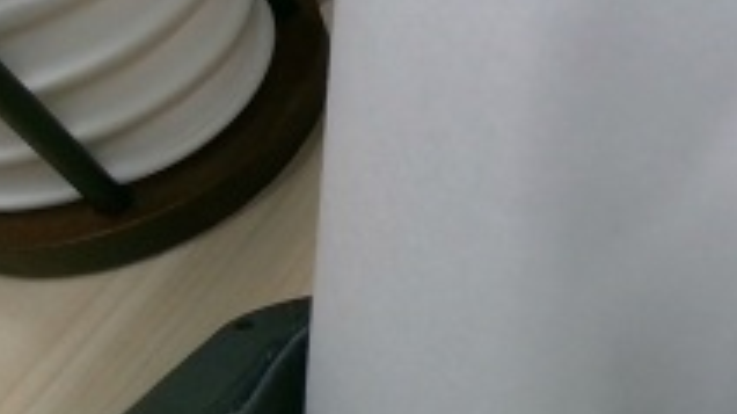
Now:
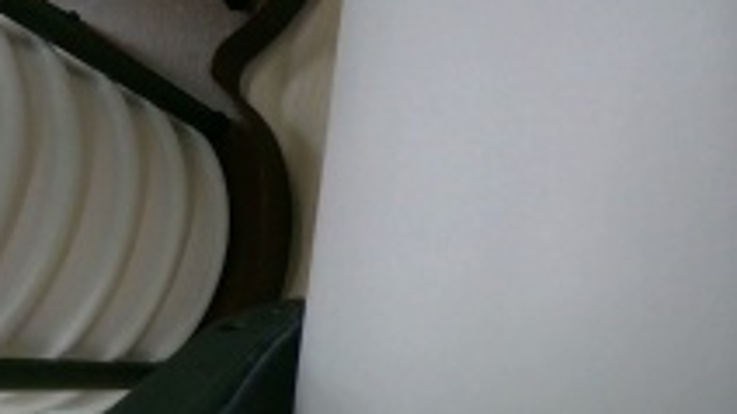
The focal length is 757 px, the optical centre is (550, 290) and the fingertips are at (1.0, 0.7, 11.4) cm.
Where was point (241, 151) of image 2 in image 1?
[299, 39]
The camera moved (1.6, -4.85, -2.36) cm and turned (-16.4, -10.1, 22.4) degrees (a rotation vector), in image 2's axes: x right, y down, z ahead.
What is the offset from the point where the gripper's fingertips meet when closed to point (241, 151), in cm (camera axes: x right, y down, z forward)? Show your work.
In image 1: (299, 39)
Lens distortion: small
With the camera's turn undone = (299, 39) rotated by (16.4, 10.1, -22.4) degrees = (292, -101)
Shift in y = -101 - 151 = -252 px
Pixels from centre = -101 - 290 = -391 px
Depth = (focal length * move down - pixels from centre * move ahead) / shift = (757 * (-4.85) - (-391) * (-2.36)) / (-252) = (-3671.45 - 922.76) / (-252) = -4594.21 / (-252) = 18.2 cm
Right of the camera = (x - centre x) * depth / focal length = (241 - 550) * 18.2 / 757 = -7.4 cm
Down from the camera = (y - centre y) * depth / focal length = (151 - 290) * 18.2 / 757 = -3.3 cm
Offset = (right, down, depth) - fingertips = (-7.4, -3.3, 18.2) - (1.0, 0.7, 11.4) = (-8.4, -4.0, 6.8) cm
Would closing now pinch that exact spot? no
